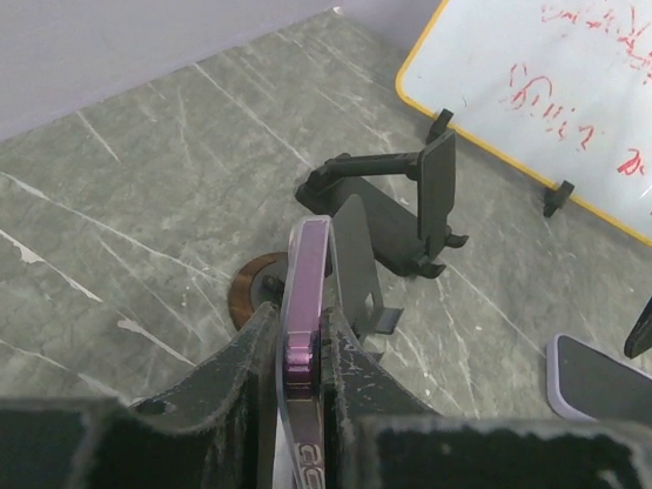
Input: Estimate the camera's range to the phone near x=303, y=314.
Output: It's 0.135 metres away.
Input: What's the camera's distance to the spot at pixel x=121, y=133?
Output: It's roughly 0.401 metres from the lens.
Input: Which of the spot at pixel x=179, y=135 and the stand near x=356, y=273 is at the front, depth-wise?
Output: The nearer one is the stand near x=356, y=273.
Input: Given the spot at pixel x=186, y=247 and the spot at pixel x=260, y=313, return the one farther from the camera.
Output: The spot at pixel x=186, y=247, by depth.
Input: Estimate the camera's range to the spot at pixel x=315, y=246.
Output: Close to 0.158 metres.
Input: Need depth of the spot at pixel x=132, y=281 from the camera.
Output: 0.310 metres or so.
